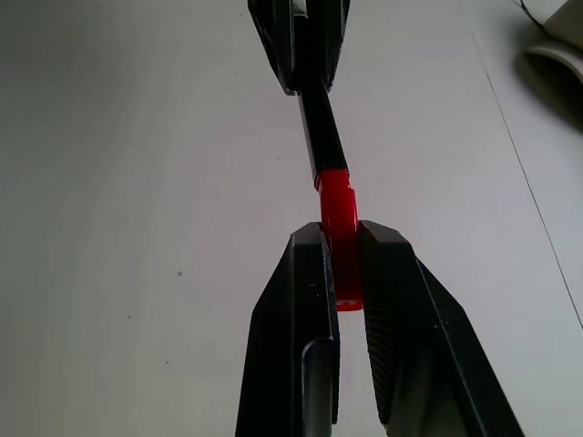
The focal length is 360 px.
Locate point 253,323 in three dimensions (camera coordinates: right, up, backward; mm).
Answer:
(-6, -19, -66)

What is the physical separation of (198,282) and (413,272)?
13.2cm

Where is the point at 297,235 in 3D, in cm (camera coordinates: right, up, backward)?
(0.3, -0.4, -8.5)

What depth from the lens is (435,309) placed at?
65 millimetres

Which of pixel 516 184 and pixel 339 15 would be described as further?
pixel 516 184

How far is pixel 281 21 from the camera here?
0.112m

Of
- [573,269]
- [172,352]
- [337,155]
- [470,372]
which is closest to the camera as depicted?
[470,372]

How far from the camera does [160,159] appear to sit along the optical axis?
0.692 ft

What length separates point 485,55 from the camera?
1.154 ft

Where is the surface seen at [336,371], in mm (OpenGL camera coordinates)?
(9, -27, -63)

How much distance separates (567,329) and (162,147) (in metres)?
0.271

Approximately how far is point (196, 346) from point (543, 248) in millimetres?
238

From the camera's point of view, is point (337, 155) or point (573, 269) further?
point (573, 269)

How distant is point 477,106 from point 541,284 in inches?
6.31

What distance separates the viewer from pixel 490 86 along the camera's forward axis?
329 mm

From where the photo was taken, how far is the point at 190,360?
0.162m

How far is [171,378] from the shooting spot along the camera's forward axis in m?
0.157

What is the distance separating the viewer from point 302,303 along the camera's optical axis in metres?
0.065

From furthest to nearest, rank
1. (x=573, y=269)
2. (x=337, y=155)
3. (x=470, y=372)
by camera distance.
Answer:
(x=573, y=269), (x=337, y=155), (x=470, y=372)

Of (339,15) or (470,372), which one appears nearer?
(470,372)

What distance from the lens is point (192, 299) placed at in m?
0.176

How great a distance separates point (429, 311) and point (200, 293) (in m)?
0.134

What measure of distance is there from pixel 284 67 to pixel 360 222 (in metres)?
0.058
